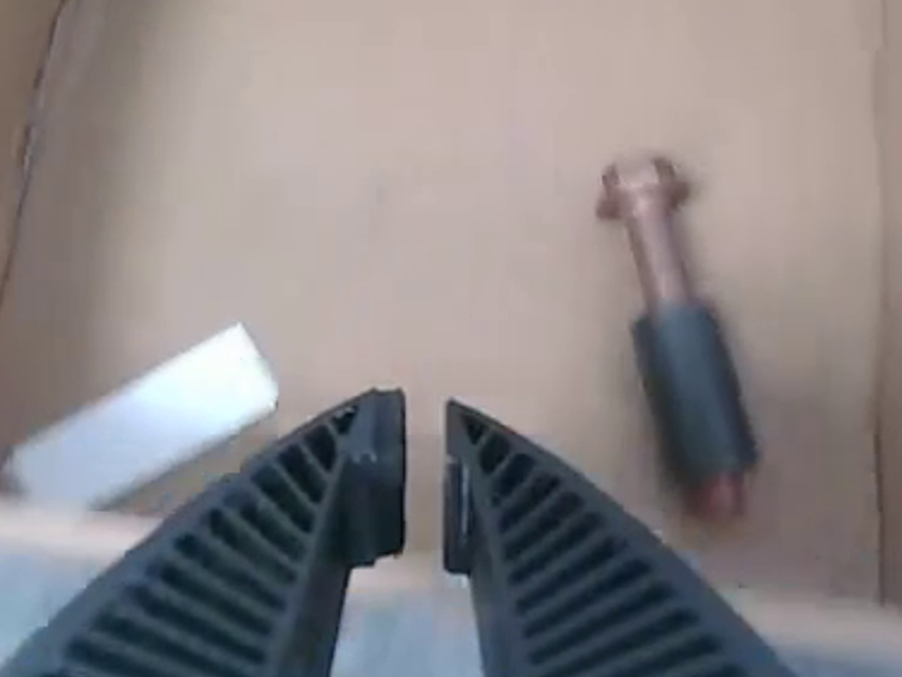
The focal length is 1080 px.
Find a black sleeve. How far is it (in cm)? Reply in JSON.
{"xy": [684, 351], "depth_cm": 21.4}
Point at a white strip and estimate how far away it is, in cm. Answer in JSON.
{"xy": [147, 418], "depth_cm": 21.2}
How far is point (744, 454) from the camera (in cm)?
20.8
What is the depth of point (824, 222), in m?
0.242
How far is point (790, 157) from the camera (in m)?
0.247
